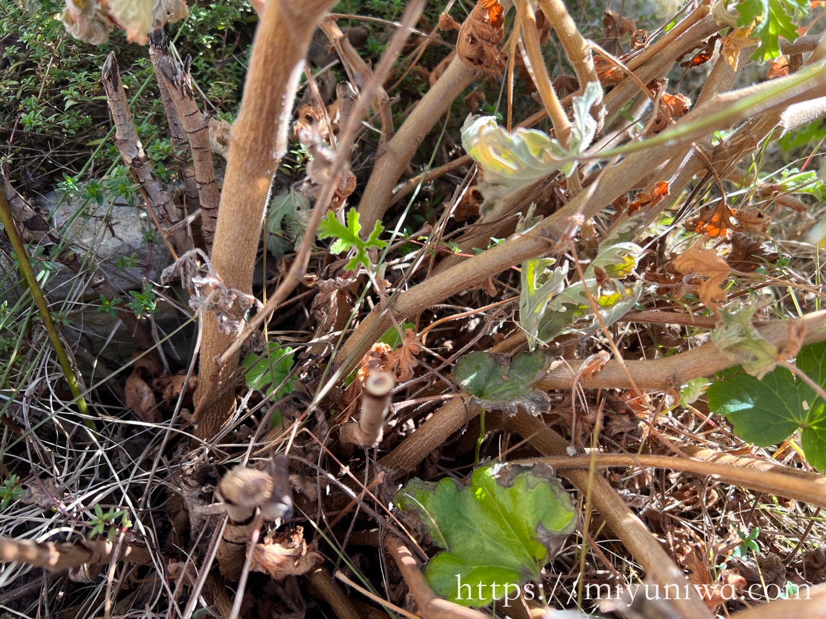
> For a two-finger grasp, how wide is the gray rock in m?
0.105m
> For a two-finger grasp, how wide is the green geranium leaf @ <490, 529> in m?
0.071m
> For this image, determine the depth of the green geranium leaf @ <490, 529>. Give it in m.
0.390m
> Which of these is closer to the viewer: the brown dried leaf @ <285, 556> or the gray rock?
The brown dried leaf
